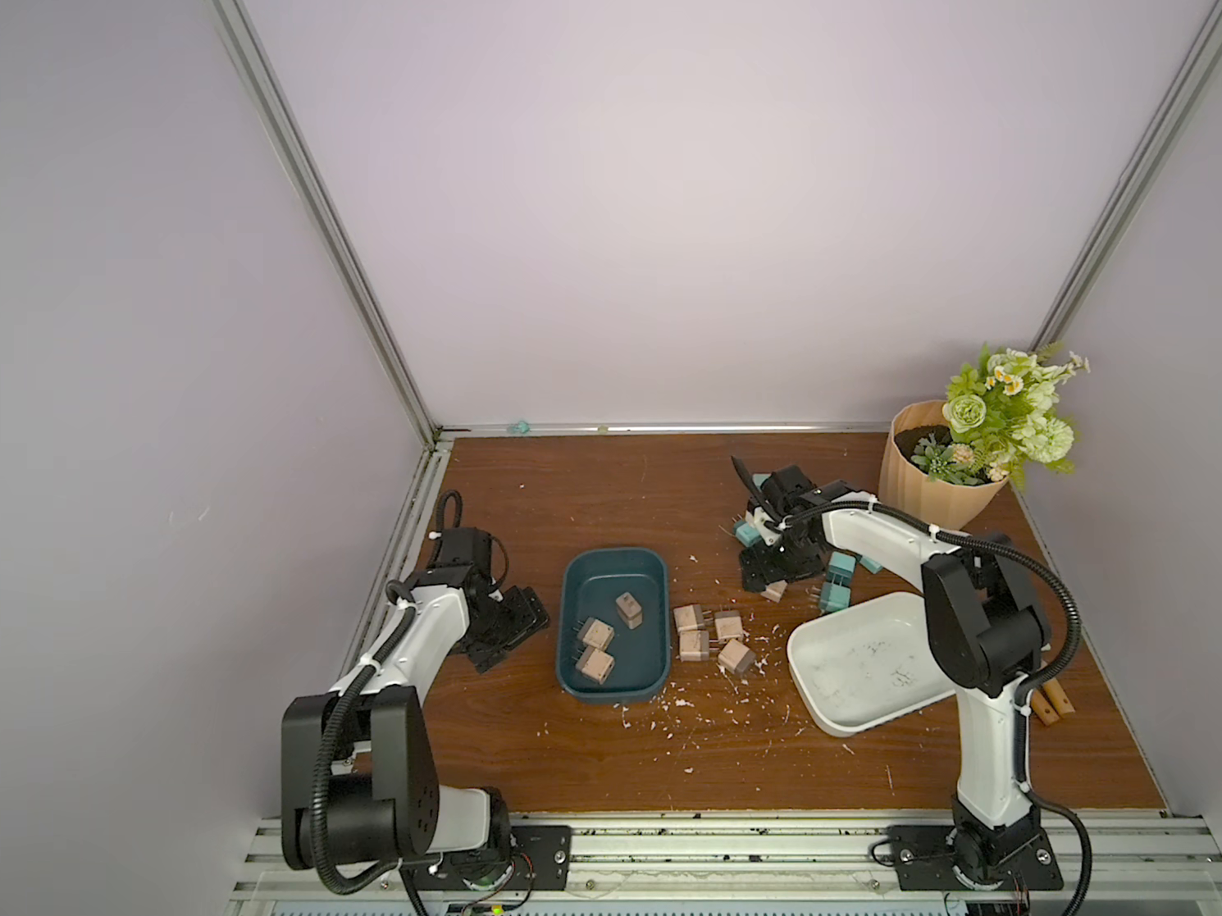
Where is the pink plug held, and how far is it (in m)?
(595, 631), 0.916 m
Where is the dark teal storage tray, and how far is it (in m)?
(594, 580), 0.995 m
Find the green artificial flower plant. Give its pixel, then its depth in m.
(999, 412), 0.871 m
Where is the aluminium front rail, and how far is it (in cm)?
(1137, 859), 75.7 cm
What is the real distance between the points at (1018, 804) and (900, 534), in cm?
31.4
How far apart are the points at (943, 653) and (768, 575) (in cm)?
33.1
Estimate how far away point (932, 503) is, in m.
0.939
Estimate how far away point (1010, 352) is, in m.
0.881
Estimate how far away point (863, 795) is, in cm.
79.6
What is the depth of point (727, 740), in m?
0.842
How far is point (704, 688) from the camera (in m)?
0.892
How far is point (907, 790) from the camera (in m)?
0.801
